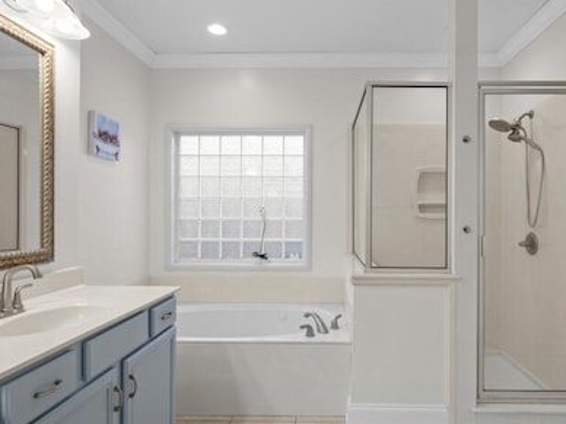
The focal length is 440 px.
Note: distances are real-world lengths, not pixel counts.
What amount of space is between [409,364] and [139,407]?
1.51 metres

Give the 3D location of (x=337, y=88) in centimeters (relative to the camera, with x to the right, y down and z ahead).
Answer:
(50, -110, 384)

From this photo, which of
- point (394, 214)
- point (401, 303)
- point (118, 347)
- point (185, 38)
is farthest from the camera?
point (185, 38)

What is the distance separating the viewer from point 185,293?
393cm

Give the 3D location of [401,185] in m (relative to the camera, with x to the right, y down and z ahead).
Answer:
(0.93, -0.20, 3.34)

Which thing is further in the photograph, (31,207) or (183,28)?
(183,28)

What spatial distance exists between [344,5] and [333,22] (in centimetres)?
28

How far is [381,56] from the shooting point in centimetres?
376

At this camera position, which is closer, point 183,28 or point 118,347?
point 118,347

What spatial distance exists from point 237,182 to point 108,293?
2012 millimetres

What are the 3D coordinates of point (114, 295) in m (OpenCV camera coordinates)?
(-0.80, 0.40, 2.19)

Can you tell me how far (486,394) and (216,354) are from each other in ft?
5.50

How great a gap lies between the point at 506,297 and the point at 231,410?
2.03m

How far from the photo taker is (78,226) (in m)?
2.66

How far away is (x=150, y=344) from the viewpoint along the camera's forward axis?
2017 mm

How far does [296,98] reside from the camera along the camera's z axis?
3.89 meters

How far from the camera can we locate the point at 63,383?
1429 mm

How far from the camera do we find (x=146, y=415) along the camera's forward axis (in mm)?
1956

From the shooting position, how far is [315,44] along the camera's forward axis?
3.63m

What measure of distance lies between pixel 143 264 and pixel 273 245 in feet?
3.70

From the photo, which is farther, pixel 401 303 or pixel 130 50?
pixel 130 50

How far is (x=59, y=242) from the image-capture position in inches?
92.8

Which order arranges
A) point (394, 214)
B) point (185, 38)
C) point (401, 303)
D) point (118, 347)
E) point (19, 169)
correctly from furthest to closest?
point (185, 38) > point (394, 214) > point (401, 303) > point (19, 169) > point (118, 347)
